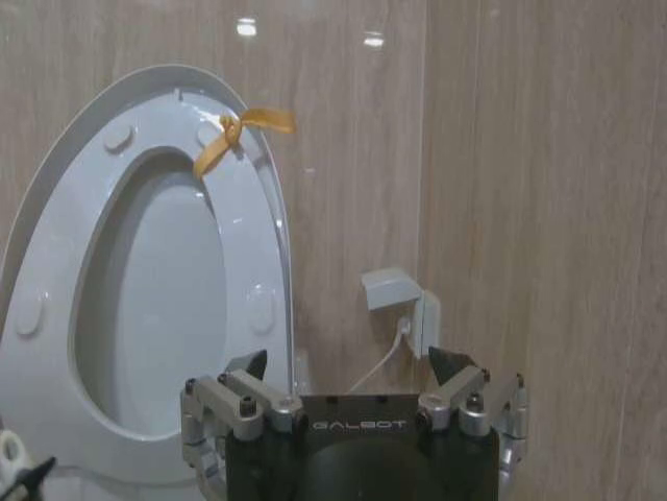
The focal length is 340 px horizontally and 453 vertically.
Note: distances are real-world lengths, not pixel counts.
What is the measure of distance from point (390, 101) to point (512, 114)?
0.35 m

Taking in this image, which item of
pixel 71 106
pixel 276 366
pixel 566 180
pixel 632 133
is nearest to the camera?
pixel 632 133

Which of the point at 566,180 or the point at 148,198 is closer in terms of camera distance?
the point at 566,180

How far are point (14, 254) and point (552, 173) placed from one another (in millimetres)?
682

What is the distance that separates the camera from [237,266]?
0.46 meters

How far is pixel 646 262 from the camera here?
272 mm

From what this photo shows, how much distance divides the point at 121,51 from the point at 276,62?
0.34 meters

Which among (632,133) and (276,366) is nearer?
(632,133)

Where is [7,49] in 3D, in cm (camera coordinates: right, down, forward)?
(-70.0, -32.4, 70.8)

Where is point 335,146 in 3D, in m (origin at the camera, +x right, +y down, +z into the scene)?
(-0.006, -0.183, 0.764)

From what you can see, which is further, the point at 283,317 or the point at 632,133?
the point at 283,317

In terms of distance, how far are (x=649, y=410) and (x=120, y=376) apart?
60.0 centimetres

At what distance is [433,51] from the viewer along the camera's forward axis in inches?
29.05

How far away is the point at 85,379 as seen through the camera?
1.459ft

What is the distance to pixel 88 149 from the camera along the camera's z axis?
1.570 ft

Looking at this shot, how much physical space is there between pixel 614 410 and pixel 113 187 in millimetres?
615

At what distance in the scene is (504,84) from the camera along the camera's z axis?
475 mm

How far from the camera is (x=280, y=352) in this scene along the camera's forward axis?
0.44 metres

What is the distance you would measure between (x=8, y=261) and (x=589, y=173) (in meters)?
0.69

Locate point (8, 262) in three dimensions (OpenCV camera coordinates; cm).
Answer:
(-43.3, 0.9, 43.7)

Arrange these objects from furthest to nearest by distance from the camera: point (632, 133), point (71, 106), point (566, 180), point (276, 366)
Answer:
point (71, 106) → point (276, 366) → point (566, 180) → point (632, 133)

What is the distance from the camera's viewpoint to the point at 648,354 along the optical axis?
0.27m

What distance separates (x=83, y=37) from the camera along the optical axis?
0.72m
